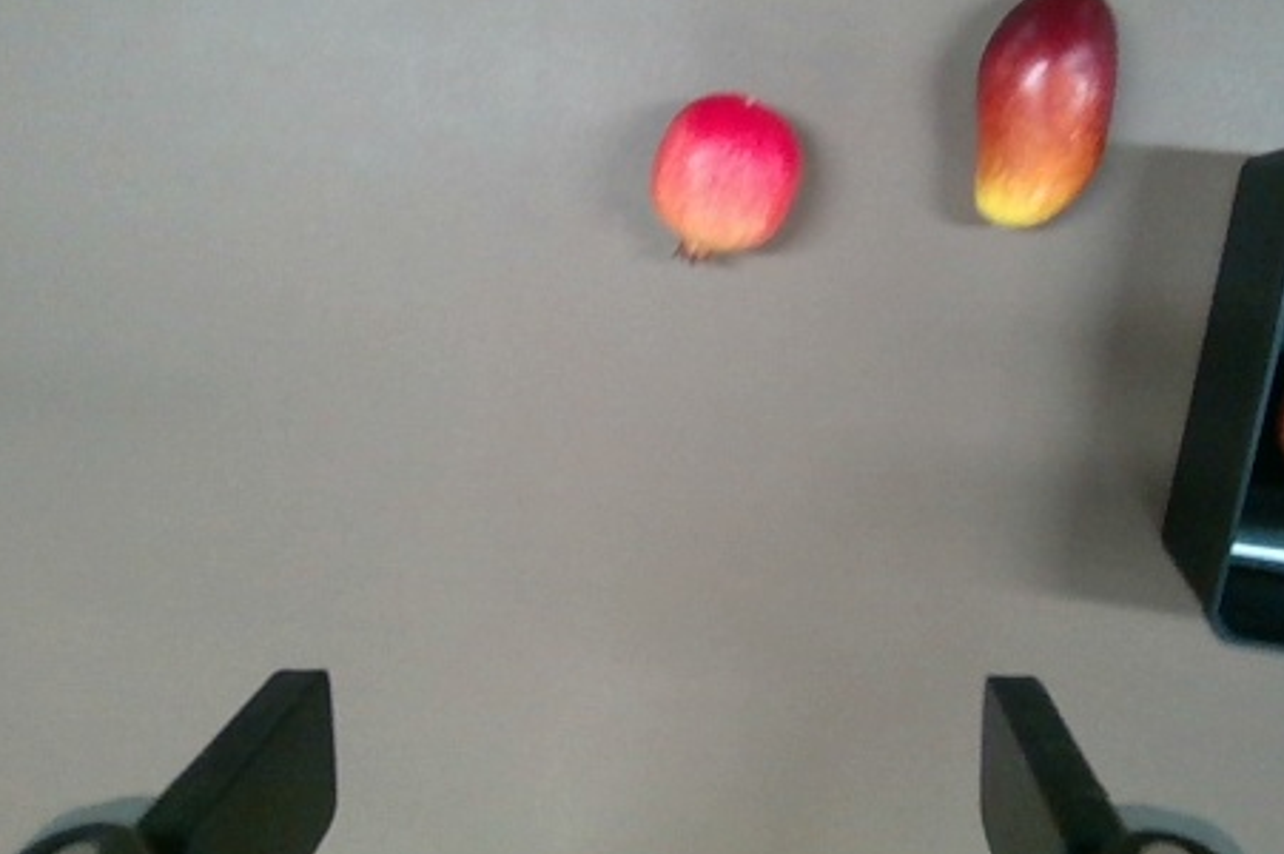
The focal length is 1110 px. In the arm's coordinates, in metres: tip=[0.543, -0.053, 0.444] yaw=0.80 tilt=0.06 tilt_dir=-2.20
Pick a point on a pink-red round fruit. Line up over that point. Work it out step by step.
Pink-red round fruit: at (727, 163)
Where the gripper would land: (761, 350)
Offset right in the picture: about -0.013 m
Offset up in the picture: about 0.099 m
Picture right, in the arm's axes = (cos(yaw), sin(yaw)) = (cos(0.80), sin(0.80)) = (0.697, 0.717)
Picture up, in the arm's axes = (-sin(yaw), cos(yaw)) = (-0.717, 0.697)
Move = offset right * picture right + offset up * picture up = -0.013 * (0.697, 0.717) + 0.099 * (-0.717, 0.697) = (-0.080, 0.060) m
New position = tip + move = (0.543, -0.053) + (-0.080, 0.060) = (0.463, 0.007) m
Length of the move = sqrt((-0.080)^2 + 0.060^2) = 0.100 m
Lined up before moving (within 0.02 m)? 0.100 >= 0.02, so no
